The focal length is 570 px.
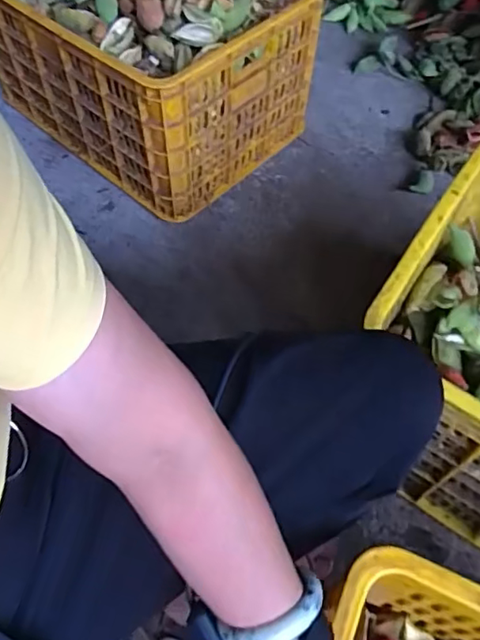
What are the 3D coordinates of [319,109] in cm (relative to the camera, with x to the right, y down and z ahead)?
(18.2, -48.1, 125.8)

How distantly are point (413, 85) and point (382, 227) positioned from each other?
0.43m

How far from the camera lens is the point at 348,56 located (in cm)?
133.5

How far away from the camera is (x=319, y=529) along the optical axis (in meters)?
0.53

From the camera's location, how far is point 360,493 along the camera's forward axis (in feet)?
1.58

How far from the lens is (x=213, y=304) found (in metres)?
0.99

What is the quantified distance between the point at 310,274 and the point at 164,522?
724 millimetres

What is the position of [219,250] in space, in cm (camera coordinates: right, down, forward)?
(-3.8, -13.1, 104.2)

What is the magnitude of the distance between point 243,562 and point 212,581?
0.078 ft

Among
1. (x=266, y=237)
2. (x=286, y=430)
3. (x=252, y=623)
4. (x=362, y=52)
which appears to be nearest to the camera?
(x=252, y=623)

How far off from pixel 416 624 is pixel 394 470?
0.810 ft

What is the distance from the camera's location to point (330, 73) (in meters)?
1.34

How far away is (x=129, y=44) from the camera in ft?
2.93

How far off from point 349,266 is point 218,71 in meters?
0.41

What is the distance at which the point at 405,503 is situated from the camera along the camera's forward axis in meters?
0.81

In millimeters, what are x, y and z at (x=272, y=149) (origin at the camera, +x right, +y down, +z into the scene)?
(66, -351, 1136)

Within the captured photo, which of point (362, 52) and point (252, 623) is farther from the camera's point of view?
point (362, 52)

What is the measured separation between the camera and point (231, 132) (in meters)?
1.00

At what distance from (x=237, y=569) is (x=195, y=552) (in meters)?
0.03

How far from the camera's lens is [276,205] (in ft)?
3.63

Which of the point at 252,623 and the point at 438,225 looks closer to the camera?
the point at 252,623

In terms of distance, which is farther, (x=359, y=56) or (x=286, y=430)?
(x=359, y=56)

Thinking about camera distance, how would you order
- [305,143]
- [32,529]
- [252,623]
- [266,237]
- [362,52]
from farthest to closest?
1. [362,52]
2. [305,143]
3. [266,237]
4. [32,529]
5. [252,623]
